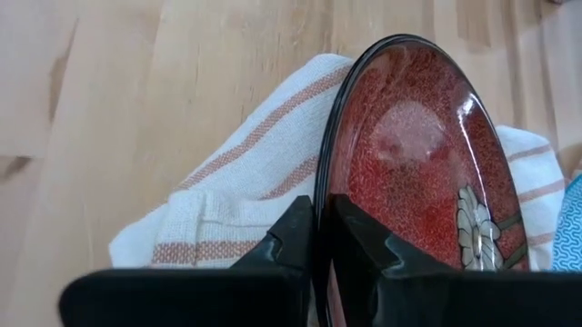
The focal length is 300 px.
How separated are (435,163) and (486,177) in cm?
5.4

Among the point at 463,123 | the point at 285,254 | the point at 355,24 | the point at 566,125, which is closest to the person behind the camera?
the point at 285,254

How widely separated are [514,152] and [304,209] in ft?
0.816

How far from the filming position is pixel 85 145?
0.176m

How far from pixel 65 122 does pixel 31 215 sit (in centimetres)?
5.6

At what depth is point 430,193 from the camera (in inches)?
6.72

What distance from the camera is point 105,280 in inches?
1.36

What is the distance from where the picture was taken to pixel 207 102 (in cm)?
20.3

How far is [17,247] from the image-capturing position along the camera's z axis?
0.513 feet

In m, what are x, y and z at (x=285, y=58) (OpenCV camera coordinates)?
(-0.002, -0.082, 0.229)

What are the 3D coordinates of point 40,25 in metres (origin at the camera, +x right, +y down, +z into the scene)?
(-0.155, -0.087, 0.183)

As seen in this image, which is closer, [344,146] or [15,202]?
[344,146]

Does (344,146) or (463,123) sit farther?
(463,123)

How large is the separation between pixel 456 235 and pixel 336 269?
0.120m

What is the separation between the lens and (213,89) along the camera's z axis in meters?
0.206

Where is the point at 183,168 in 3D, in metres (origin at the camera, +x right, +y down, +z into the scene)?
(-0.068, 0.003, 0.189)

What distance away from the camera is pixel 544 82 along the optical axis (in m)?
0.320

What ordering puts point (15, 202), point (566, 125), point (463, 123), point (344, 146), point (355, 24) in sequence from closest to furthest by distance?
point (344, 146) → point (15, 202) → point (463, 123) → point (355, 24) → point (566, 125)

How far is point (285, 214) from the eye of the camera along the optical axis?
0.087 meters

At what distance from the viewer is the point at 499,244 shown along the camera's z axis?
200 millimetres

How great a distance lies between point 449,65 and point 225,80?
0.146 m

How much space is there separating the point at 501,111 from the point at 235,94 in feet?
0.857

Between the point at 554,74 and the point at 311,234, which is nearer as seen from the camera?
the point at 311,234
